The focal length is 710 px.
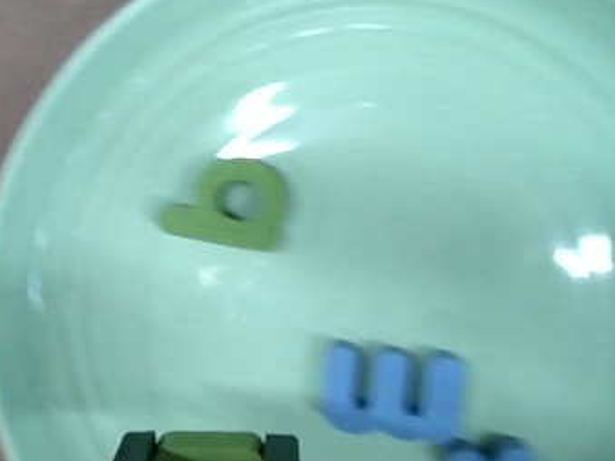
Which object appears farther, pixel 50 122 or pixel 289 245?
pixel 289 245

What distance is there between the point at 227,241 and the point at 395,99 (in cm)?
5.8

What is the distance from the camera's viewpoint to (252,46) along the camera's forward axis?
180 millimetres

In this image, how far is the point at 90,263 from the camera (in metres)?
0.191

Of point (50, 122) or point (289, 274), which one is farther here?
point (289, 274)

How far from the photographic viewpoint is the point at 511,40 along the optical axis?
0.177 meters

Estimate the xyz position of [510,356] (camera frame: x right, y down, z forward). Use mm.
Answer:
(54, 34, 195)

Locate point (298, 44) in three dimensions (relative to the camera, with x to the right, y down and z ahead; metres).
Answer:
(-0.003, -0.048, 0.181)

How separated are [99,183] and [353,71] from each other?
0.240 feet

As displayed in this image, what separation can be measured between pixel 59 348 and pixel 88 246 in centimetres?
3.0

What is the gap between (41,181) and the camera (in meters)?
0.178

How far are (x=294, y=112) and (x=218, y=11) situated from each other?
0.032 metres

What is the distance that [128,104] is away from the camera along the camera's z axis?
0.180 metres

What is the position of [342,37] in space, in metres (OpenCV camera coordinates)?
(0.009, -0.049, 0.181)

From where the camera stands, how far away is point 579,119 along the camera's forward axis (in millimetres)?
181

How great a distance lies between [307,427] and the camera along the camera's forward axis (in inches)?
7.89

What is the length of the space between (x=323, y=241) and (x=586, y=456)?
91 millimetres

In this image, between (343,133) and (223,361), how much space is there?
72mm

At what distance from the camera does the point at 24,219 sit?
179 mm

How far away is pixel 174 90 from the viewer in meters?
0.182
